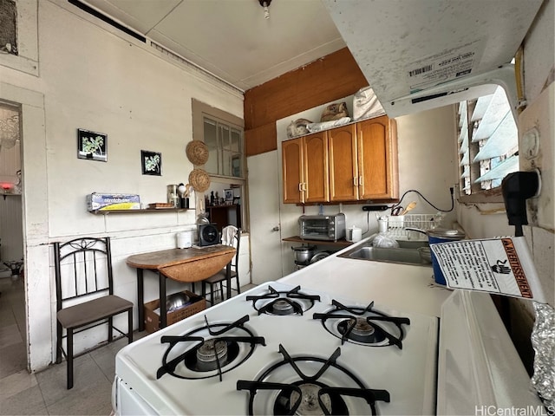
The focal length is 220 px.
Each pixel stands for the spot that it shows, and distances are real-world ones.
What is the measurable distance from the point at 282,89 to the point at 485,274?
3.76m

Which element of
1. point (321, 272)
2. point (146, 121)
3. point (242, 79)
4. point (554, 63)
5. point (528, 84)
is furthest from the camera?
point (242, 79)

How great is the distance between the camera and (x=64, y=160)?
2.08 metres

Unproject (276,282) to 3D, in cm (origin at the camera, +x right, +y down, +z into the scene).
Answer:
(-1, 36, 108)

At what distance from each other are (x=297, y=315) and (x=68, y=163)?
2.58 m

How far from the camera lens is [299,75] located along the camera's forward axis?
335 cm

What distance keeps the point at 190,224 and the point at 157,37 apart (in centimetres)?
235

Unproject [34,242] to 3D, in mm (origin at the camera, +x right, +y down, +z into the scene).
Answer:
(-2056, 289, 1879)

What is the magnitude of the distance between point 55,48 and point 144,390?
304 centimetres

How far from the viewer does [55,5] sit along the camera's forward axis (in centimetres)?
207

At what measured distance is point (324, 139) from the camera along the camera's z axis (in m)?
2.74

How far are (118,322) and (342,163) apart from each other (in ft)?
9.99

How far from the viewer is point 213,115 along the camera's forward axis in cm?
348

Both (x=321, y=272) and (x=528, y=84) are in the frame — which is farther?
(x=321, y=272)

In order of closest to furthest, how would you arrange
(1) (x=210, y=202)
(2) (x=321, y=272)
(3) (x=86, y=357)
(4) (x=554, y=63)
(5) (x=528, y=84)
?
(4) (x=554, y=63), (5) (x=528, y=84), (2) (x=321, y=272), (3) (x=86, y=357), (1) (x=210, y=202)

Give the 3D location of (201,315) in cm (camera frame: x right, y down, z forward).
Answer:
(-27, 38, 79)

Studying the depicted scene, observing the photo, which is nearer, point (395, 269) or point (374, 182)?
point (395, 269)

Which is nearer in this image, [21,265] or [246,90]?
[246,90]

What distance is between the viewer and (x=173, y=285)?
283 cm

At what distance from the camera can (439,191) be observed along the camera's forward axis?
239 cm

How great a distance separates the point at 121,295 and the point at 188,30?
3.09m

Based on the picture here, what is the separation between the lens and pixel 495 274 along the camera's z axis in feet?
1.10

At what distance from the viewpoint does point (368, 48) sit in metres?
0.51
